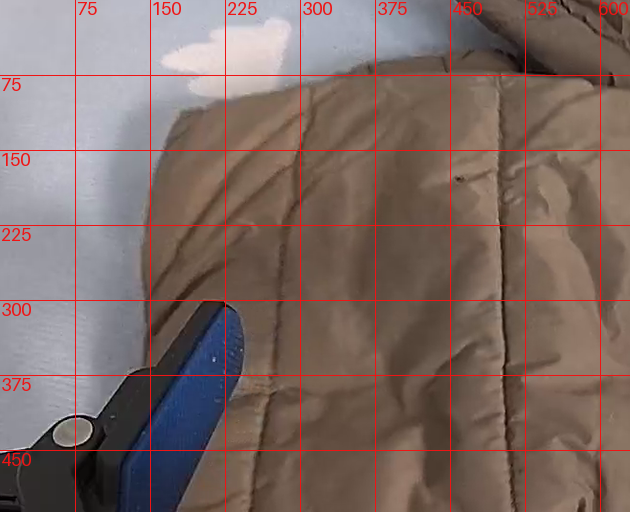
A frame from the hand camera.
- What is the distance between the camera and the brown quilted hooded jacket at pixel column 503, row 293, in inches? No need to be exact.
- 6 in
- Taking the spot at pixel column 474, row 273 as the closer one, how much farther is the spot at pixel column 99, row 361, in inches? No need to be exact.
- 3 in
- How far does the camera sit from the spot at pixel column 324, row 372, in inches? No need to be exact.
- 7 in
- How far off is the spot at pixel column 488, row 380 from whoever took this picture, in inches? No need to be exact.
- 6 in
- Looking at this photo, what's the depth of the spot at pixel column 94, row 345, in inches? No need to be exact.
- 10 in
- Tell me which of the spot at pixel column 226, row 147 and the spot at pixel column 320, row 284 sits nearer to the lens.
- The spot at pixel column 320, row 284
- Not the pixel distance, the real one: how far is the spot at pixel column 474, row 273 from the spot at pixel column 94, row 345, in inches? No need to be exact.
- 7 in
